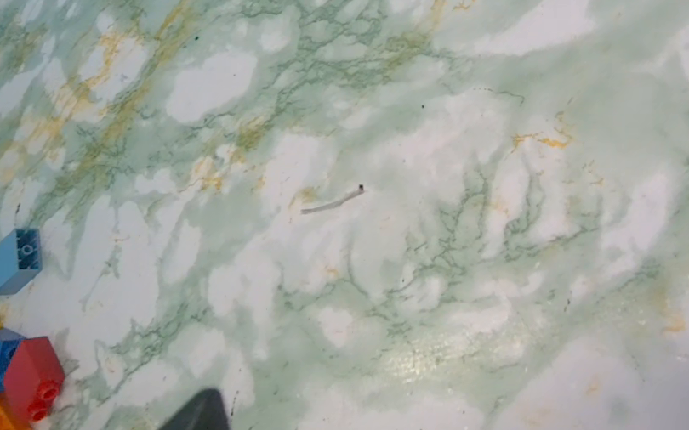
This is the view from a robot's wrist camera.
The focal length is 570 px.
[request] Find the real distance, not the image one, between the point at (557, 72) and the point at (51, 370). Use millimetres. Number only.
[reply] 363
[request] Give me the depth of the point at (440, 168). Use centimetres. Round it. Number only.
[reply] 26
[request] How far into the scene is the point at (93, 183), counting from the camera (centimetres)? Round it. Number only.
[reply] 43
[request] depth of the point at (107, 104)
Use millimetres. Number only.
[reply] 435
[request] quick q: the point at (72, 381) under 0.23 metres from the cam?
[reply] no
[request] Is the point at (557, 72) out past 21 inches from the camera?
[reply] no
